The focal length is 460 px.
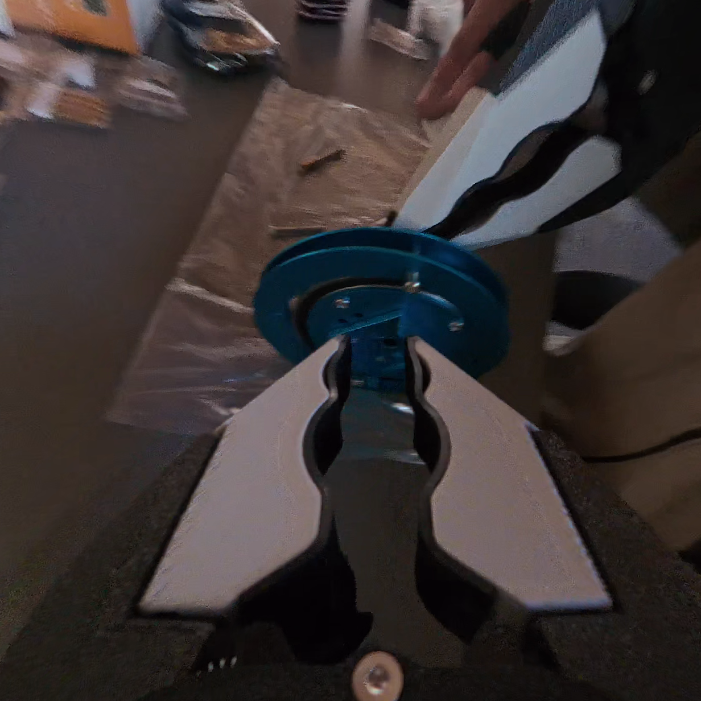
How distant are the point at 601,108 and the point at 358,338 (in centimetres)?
13.4

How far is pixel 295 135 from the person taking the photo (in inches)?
14.67

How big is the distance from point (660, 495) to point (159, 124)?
418mm

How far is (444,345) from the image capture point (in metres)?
0.199

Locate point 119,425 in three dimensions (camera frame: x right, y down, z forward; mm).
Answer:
(-113, 39, 234)

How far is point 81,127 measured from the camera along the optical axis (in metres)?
0.331

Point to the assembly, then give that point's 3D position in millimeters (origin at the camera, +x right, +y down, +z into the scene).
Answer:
[380, 298], at (13, -20, 181)

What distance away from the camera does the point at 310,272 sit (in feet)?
0.579

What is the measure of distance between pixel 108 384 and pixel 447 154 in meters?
0.196

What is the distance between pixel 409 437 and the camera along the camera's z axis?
26.1 centimetres

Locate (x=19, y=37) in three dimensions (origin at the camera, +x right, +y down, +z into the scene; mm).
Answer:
(-226, -214, 354)

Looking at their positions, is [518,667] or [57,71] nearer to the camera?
[518,667]

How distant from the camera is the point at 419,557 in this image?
0.250 ft

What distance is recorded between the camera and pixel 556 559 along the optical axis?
6.5cm

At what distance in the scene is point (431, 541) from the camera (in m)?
0.069

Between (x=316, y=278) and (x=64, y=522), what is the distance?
156 millimetres

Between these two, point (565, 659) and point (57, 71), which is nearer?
point (565, 659)
